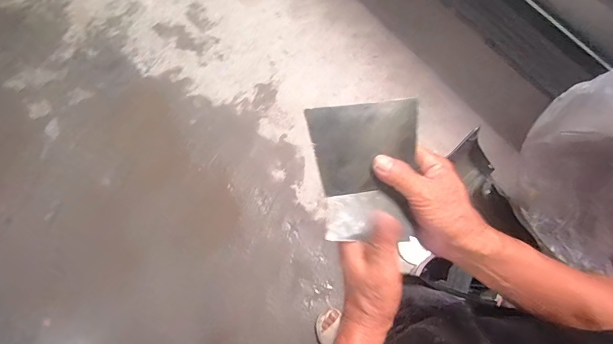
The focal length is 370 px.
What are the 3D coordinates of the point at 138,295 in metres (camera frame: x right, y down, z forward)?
(-0.596, 0.439, 1.303)

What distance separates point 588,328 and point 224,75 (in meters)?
1.55

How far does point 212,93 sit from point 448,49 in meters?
1.02

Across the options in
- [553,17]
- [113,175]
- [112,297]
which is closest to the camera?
[553,17]

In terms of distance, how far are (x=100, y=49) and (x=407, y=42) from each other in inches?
55.44

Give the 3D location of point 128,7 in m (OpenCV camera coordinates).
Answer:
(-0.846, -0.784, 1.750)

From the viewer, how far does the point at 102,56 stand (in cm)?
169.2

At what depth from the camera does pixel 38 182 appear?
146.5 centimetres

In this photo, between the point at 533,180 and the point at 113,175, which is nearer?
the point at 533,180

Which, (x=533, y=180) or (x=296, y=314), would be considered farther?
(x=296, y=314)

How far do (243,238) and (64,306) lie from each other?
67.4 centimetres

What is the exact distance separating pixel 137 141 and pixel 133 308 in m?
0.65

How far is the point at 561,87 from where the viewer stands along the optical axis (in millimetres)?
1246

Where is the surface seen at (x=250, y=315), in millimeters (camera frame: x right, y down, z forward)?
(-202, 519, 1323)

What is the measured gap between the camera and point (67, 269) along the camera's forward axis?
4.466 feet

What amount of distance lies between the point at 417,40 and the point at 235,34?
826 mm

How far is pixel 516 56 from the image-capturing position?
4.055ft

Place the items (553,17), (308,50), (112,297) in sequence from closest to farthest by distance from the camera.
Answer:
(553,17)
(112,297)
(308,50)

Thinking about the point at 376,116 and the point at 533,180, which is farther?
the point at 533,180

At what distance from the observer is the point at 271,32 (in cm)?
170.6

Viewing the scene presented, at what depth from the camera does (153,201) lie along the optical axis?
143.1 centimetres

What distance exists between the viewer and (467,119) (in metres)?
1.57

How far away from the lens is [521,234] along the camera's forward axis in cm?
118.8
